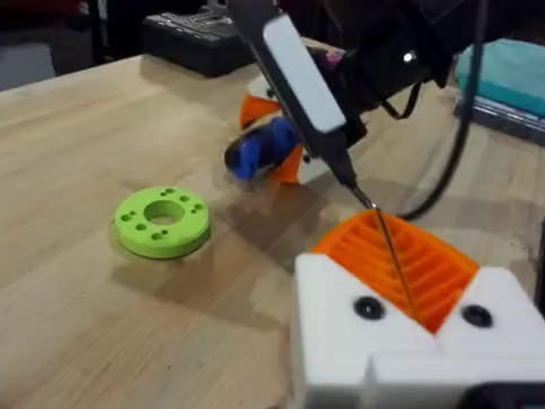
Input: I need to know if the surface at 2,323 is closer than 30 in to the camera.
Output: yes
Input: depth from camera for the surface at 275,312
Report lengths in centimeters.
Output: approx. 35 cm
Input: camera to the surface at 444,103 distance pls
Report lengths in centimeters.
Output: approx. 80 cm
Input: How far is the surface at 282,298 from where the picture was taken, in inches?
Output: approx. 14 in
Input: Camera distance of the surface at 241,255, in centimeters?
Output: approx. 40 cm
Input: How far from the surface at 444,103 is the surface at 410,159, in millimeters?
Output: approx. 271 mm
